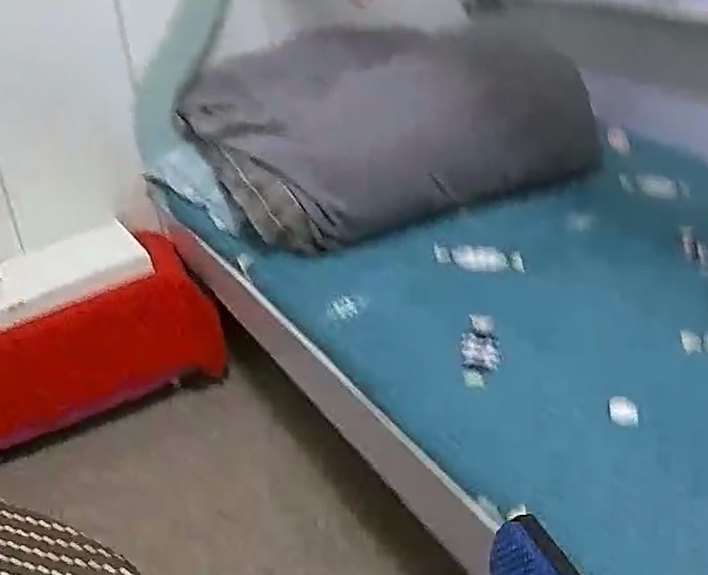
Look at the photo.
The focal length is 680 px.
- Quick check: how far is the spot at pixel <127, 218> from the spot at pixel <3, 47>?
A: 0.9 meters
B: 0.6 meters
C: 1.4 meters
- B: 0.6 meters
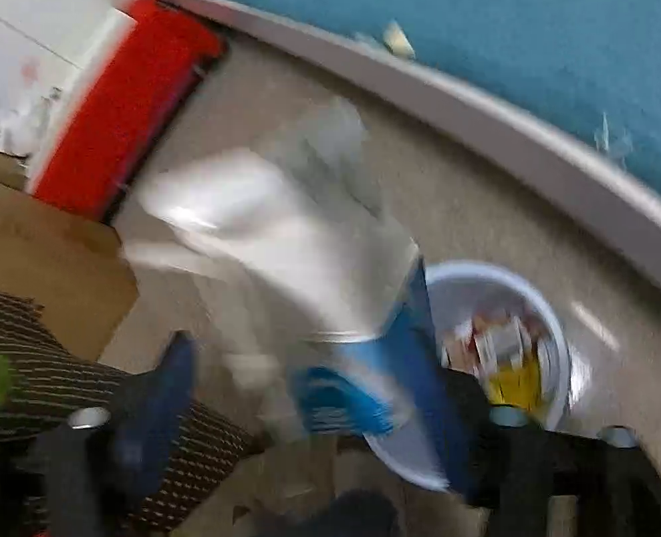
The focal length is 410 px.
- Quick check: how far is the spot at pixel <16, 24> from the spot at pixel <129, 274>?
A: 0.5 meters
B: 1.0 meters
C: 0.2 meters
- B: 1.0 meters
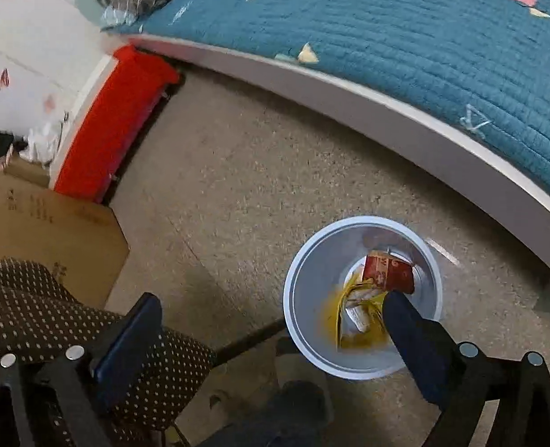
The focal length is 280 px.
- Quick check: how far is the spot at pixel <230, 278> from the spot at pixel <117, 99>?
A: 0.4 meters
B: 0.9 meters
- B: 0.9 meters
